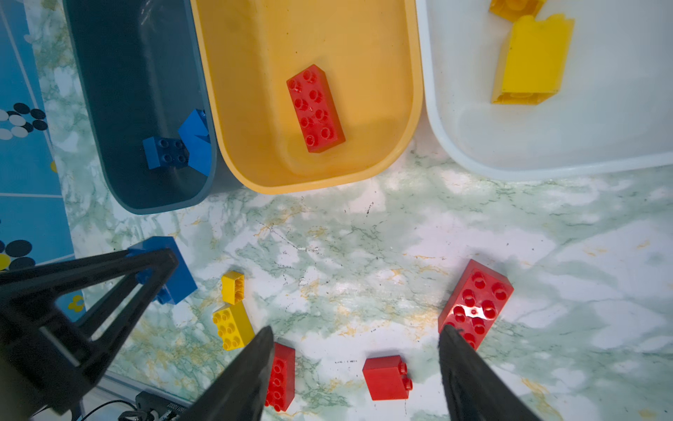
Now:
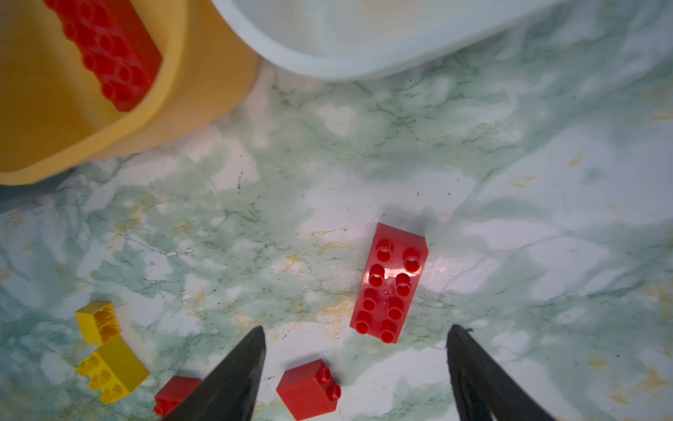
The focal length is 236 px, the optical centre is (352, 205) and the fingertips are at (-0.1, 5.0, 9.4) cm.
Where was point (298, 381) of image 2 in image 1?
[381, 367]
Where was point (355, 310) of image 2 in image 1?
[443, 321]
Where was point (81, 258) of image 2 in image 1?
[232, 238]
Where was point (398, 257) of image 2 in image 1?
[488, 287]
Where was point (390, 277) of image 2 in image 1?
[478, 301]
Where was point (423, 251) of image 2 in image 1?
[508, 287]
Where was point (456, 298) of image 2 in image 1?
[525, 330]
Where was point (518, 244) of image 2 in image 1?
[585, 298]
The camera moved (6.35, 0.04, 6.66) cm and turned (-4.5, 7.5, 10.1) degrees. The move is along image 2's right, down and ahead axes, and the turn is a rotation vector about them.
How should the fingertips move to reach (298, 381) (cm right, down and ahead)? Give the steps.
Match in image 1: (381, 367)
Lens distortion: small
Corrected for the turn = (381, 367) rotated by (4.5, -7.5, -10.1) degrees = (374, 335)
Disparity in x = 374 - 298 = 76 px
Pixels from centre = 374 - 352 = 22 px
Depth = (focal length × move right - pixels from centre × move ahead) / disparity = (236 × 6.35 - 22 × 6.66) / 76 = (1498.6 - 146.52) / 76 = 1352.08 / 76 = 17.8 cm
Right of the camera ≈ -4.2 cm
Down from the camera ≈ 12.5 cm
From the fingertips = (right, down, depth) - fingertips = (-4.2, 12.5, 17.8) - (-0.1, 5.0, 9.4) = (-4.1, 7.5, 8.4) cm
Between the fingers? no
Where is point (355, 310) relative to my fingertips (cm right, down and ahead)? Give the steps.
Match in image 1: (443, 321)
Lens distortion: small
Corrected for the turn = (443, 321) rotated by (4.5, -7.5, -10.1) degrees = (423, 281)
Disparity in x = 423 - 355 = 68 px
Pixels from centre = 423 - 352 = 71 px
Depth = (focal length × move right - pixels from centre × move ahead) / disparity = (236 × 6.35 - 71 × 6.66) / 68 = (1498.6 - 472.86) / 68 = 1025.74 / 68 = 15.1 cm
Right of the camera ≈ 0.2 cm
Down from the camera ≈ 6.3 cm
From the fingertips = (right, down, depth) - fingertips = (0.2, 6.3, 15.1) - (-0.1, 5.0, 9.4) = (0.3, 1.3, 5.7) cm
Between the fingers? no
